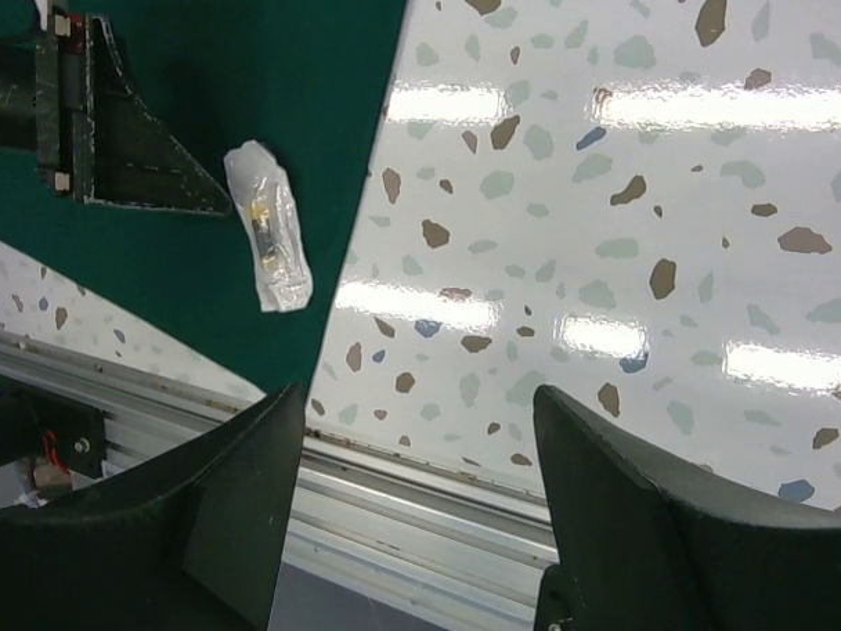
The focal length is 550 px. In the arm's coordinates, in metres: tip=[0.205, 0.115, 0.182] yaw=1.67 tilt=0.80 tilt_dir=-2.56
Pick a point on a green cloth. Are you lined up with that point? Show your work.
Green cloth: pixel (284, 68)
Spot straight below the gripper: (555, 308)
Gap right in the image ≈ -0.174 m
Gap up in the image ≈ 0.142 m
Image right, in the arm's axes = (cos(yaw), sin(yaw)) = (cos(1.67), sin(1.67)) = (-0.099, 0.995)
Image up, in the arm's axes = (-sin(yaw), cos(yaw)) = (-0.995, -0.099)
Move = gap right × image right + gap up × image up = -0.174 × (-0.099, 0.995) + 0.142 × (-0.995, -0.099) = (-0.124, -0.187) m
Goal = tip + move = (0.205, 0.115) + (-0.124, -0.187) = (0.081, -0.072) m
Length of the move = √((-0.124)² + (-0.187)²) = 0.224 m
Lined up (within 0.02 m)? 0.224 ≥ 0.02, so no
